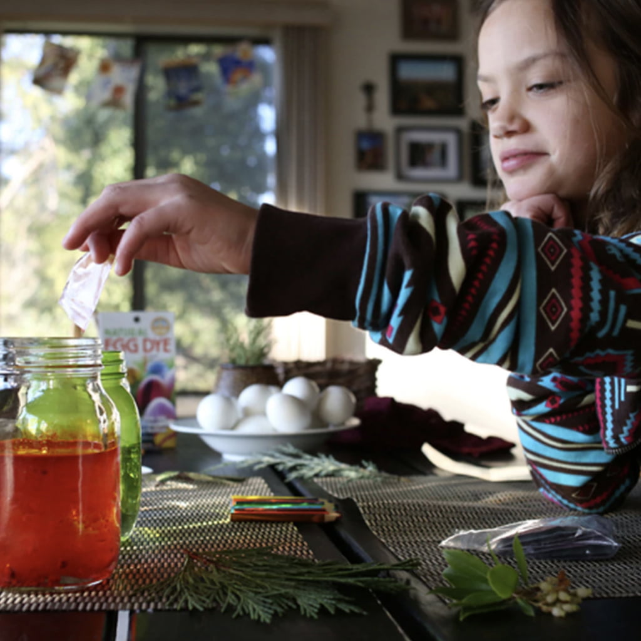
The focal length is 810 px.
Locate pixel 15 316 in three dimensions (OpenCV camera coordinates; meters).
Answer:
(-1.66, -0.02, 4.40)

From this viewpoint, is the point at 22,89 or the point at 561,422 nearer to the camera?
the point at 561,422

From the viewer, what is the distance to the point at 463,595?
1.45 feet

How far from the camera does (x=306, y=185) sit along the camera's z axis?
442 cm

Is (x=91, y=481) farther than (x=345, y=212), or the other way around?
(x=345, y=212)

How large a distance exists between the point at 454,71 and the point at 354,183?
0.87m

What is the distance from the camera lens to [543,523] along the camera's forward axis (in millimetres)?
571

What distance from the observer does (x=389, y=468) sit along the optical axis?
3.28 ft

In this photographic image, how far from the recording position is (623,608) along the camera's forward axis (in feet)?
1.46

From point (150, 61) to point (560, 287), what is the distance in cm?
437

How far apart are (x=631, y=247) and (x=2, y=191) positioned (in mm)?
4335

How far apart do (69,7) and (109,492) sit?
4.36m

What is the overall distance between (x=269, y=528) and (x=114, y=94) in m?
4.13

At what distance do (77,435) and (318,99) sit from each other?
4183 mm

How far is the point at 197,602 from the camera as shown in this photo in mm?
441

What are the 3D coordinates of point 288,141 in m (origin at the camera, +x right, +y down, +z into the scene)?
(-0.18, -0.99, 4.46)

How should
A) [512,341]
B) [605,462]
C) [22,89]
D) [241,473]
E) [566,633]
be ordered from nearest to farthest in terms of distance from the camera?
[566,633] < [512,341] < [605,462] < [241,473] < [22,89]

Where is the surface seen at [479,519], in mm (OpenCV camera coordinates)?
(133, 166, 673)

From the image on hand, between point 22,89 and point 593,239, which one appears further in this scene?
point 22,89

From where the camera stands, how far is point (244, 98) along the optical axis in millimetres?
4523

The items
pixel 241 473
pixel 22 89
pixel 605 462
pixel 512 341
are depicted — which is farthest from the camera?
pixel 22 89

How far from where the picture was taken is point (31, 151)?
14.4 ft

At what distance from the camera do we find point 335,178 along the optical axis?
14.9ft
